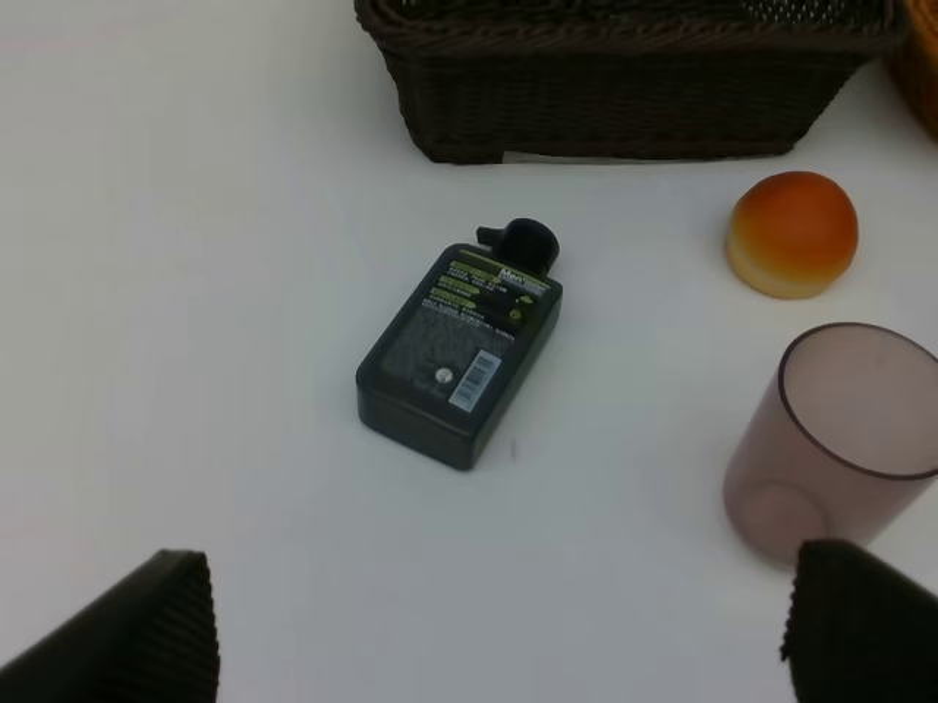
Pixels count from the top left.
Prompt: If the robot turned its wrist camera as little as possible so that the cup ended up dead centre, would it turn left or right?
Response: Right

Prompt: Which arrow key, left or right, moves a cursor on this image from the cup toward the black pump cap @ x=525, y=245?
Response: Left

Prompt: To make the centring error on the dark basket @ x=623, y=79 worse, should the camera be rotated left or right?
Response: Left

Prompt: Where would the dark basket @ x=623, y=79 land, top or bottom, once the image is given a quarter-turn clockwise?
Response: Bottom

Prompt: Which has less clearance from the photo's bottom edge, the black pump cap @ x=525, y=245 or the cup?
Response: The cup

